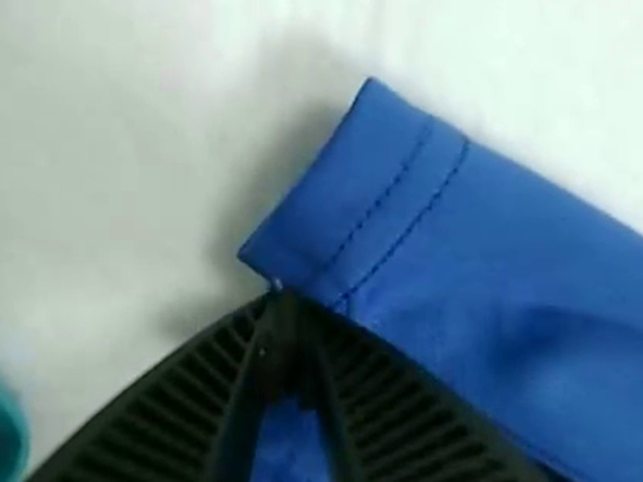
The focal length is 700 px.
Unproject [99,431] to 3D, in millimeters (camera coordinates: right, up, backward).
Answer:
(-29, -25, -95)

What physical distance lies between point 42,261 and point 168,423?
48 mm

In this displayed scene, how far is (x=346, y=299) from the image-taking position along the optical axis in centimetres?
12.6

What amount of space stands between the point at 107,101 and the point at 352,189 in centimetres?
4.4

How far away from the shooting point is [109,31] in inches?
4.52

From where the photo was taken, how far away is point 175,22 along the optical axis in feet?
0.374

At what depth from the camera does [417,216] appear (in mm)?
121

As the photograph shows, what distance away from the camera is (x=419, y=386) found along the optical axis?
0.104 metres

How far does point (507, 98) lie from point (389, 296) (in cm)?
4.0

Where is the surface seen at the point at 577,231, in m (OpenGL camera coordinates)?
(0.044, 0.002, -0.122)

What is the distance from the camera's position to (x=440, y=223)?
121 mm

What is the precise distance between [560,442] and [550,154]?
0.054 m

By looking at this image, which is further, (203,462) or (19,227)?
(19,227)

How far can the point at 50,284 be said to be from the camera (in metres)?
0.130

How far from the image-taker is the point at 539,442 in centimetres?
13.4

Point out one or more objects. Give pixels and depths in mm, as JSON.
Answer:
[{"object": "blue shirt", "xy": [535, 310], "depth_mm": 129}]
